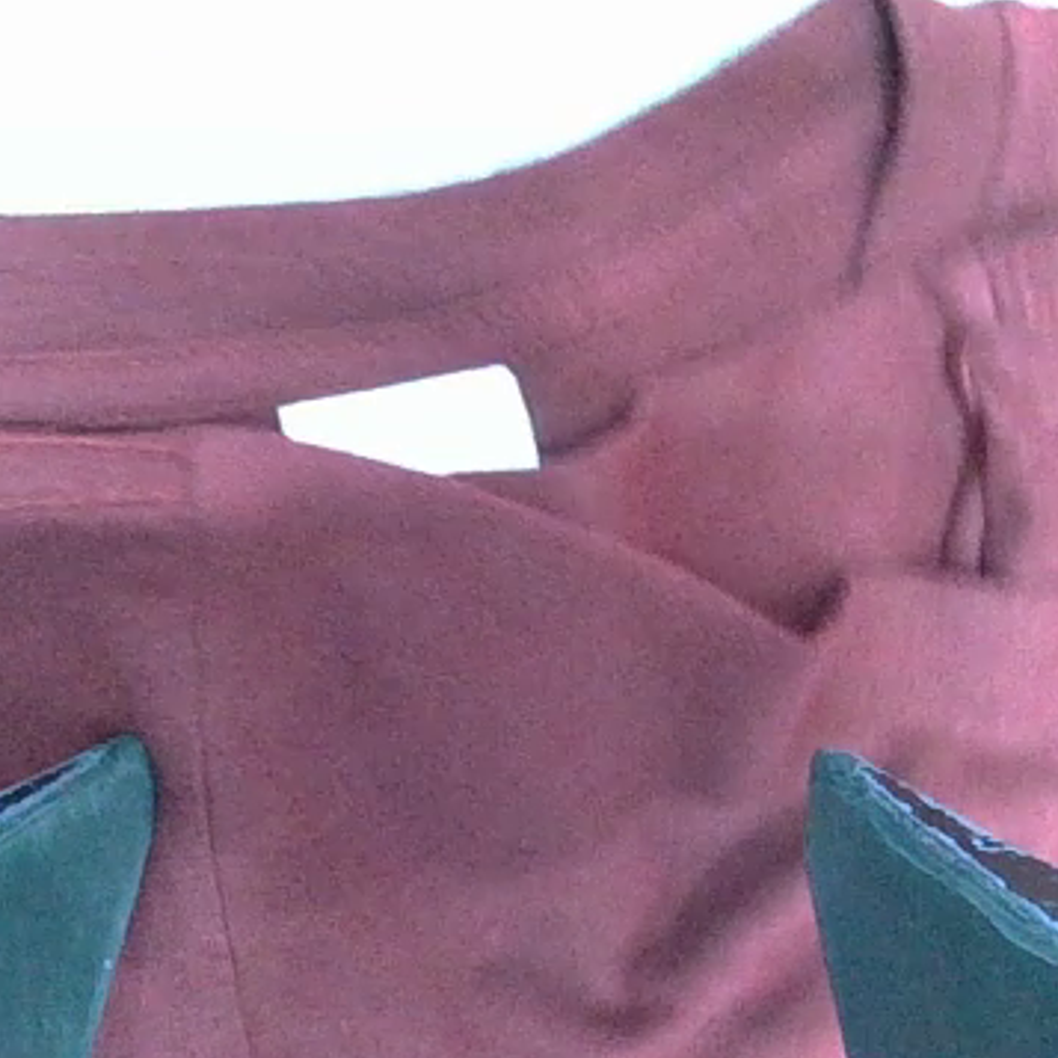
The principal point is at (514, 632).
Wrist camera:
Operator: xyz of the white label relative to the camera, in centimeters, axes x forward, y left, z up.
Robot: (15.2, 0.9, 2.7)
